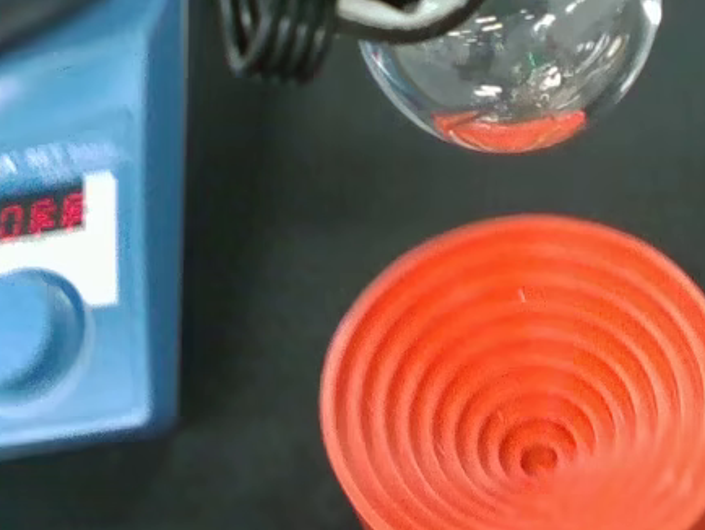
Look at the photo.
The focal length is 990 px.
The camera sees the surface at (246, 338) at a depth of 316 mm.
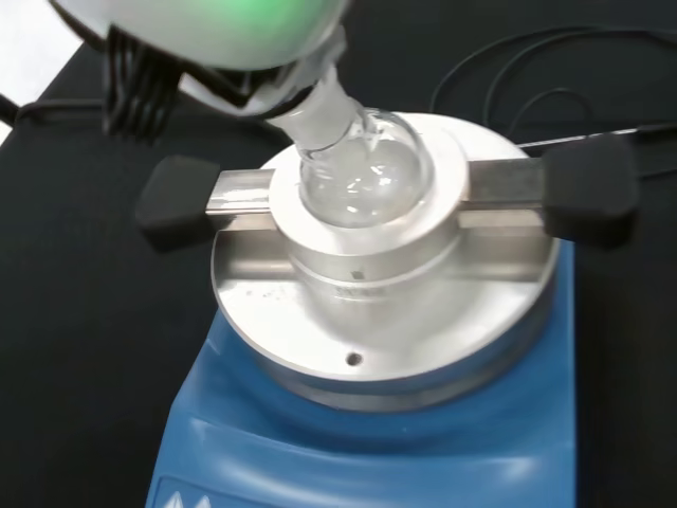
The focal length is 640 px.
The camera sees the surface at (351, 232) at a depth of 233 mm.
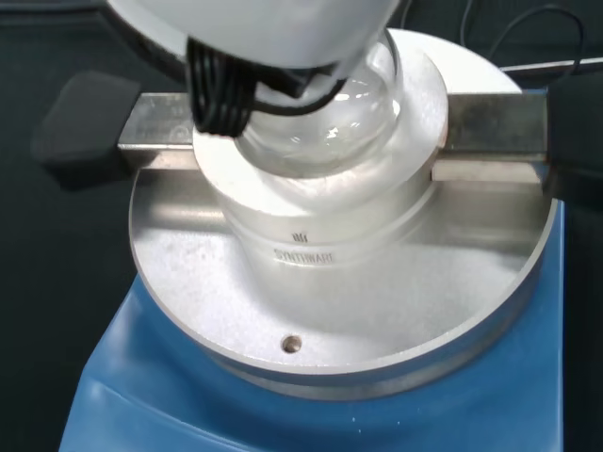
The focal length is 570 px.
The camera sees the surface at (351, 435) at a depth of 178 mm.
